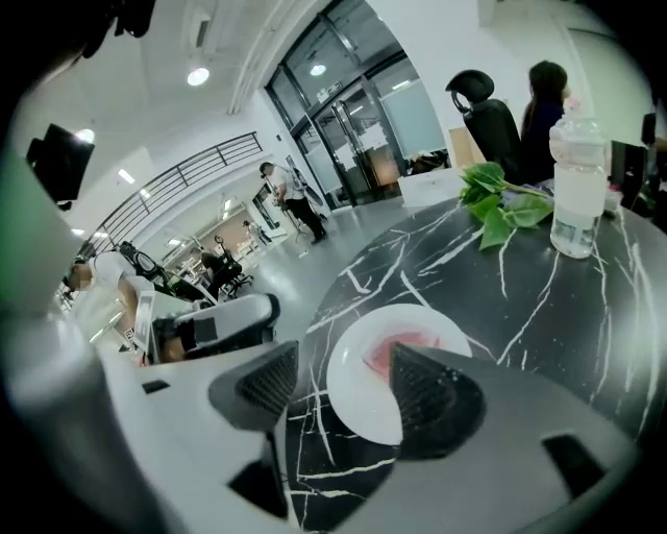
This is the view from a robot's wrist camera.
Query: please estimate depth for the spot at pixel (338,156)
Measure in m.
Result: 3.53
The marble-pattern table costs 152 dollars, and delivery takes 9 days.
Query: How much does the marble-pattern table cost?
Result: The marble-pattern table costs 152 dollars.
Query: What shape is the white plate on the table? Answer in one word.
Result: Round
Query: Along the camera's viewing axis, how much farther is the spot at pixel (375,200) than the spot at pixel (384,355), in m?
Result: 3.62
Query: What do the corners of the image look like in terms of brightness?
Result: The corners are darkened to black, as with a wide fisheye lens.
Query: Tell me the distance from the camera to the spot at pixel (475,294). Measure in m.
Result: 0.16
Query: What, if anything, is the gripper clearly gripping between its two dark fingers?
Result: The gripper does not appear to be gripping anything.
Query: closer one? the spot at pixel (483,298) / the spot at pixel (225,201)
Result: spot at pixel (483,298)
